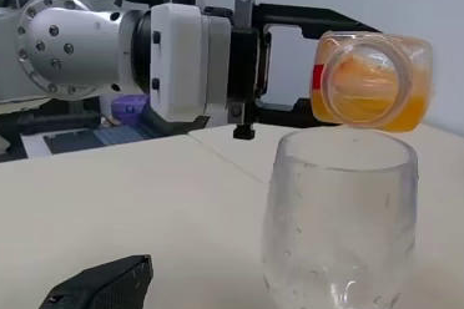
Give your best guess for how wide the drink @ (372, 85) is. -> The drink @ (372, 85): about 56 mm.
